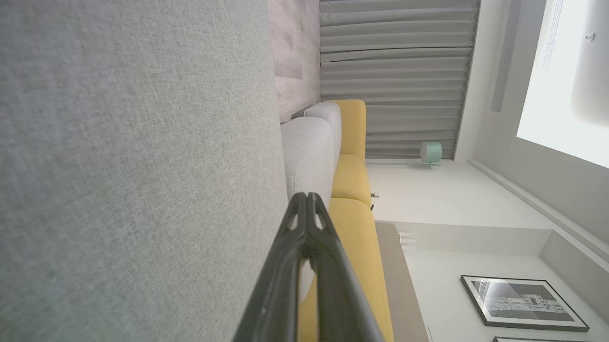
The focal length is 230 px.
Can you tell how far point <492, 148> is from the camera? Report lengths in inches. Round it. 118 inches
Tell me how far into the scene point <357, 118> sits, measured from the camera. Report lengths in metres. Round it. 2.90 metres
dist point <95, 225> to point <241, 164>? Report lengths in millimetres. 131 millimetres
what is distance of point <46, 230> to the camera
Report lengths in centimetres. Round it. 8 centimetres
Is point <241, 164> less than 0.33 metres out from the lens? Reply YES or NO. YES
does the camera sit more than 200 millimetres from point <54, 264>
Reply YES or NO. NO
